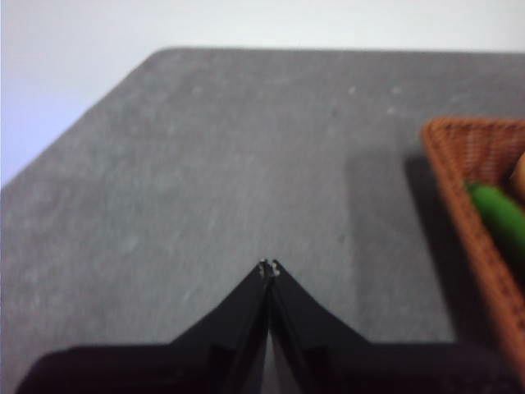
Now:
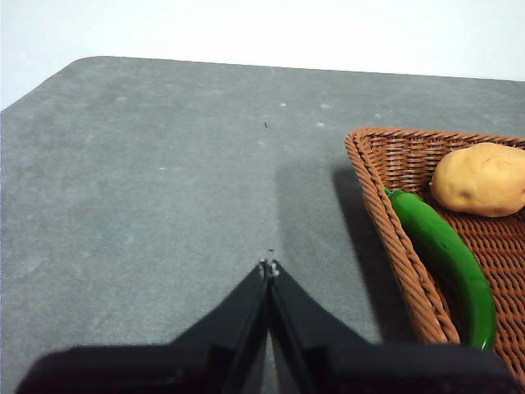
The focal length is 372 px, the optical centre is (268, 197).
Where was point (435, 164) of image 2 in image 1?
[517, 156]
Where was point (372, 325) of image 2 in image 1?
[444, 317]
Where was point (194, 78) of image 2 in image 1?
[263, 66]
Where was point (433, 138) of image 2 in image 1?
[515, 129]
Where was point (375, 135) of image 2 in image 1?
[452, 126]
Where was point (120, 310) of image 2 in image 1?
[208, 287]
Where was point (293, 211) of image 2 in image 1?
[363, 200]
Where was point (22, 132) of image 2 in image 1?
[114, 123]
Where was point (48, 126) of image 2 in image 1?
[136, 118]
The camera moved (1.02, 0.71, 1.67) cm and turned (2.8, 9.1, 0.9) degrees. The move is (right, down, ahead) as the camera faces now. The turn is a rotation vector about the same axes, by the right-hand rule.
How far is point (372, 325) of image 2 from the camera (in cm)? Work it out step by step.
Match in image 1: (444, 317)
Lens distortion: small
With the camera's turn undone = (444, 317) rotated by (-2.8, -9.1, -0.9) degrees = (380, 327)
Disparity in x = 380 - 372 = 8 px, too small to triangulate
Estimated depth ≈ 24.9 cm
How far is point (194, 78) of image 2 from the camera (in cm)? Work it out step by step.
Match in image 1: (263, 66)
Lens distortion: small
With the camera's turn undone = (263, 66) rotated by (-2.8, -9.1, -0.9) degrees = (202, 85)
Disparity in x = 202 - 194 = 8 px, too small to triangulate
Estimated depth ≈ 64.2 cm
